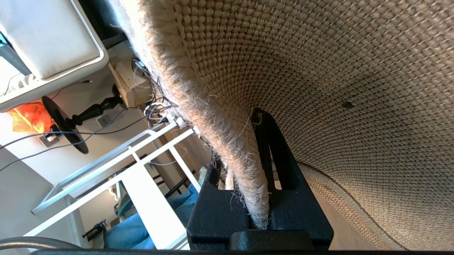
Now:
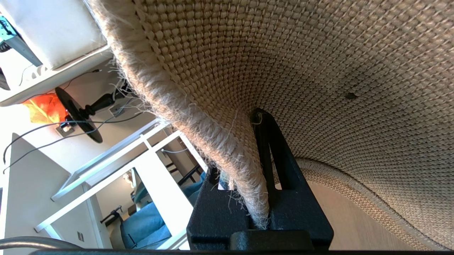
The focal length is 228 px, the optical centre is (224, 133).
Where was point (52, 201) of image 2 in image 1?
[33, 214]
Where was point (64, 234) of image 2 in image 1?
hidden
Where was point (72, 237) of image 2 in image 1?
hidden
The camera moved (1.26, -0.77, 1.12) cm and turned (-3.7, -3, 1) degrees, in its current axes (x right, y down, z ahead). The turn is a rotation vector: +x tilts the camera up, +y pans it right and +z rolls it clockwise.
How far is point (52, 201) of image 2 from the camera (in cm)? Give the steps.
Same point in image 1: (33, 214)
Lens distortion: small
Without the rotation = (33, 214) rotated by (3.7, 3, -1) degrees = (57, 198)
Disparity in x = 57 - 52 = 5 px, too small to triangulate
Estimated depth ≈ 93.1 cm
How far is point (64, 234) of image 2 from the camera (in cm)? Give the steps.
Same point in image 1: hidden, so can't triangulate
Estimated depth ≈ 84.1 cm
